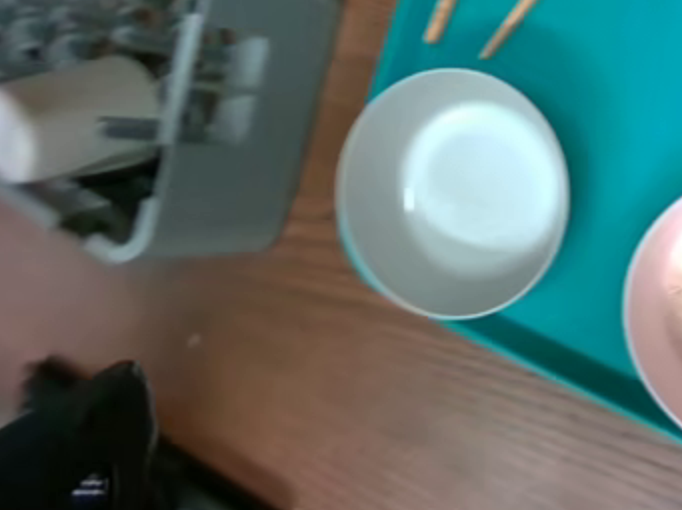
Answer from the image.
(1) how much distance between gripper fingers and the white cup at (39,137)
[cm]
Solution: 33.9
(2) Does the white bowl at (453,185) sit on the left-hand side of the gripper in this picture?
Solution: Nope
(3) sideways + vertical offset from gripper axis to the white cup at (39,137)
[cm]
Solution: left 21.3, down 6.4
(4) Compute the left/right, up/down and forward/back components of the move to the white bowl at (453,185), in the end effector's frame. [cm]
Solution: right 1.5, down 8.9, forward 24.8
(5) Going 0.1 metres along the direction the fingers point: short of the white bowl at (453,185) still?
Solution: Yep
